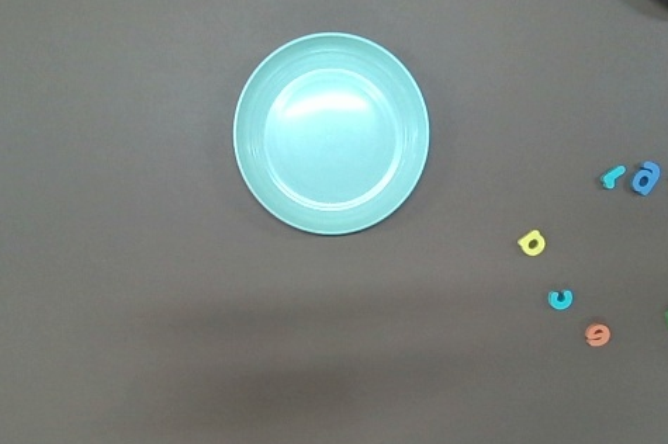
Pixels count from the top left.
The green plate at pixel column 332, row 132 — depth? 56.6 centimeters.
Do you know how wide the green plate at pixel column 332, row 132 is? 19.6 centimeters.
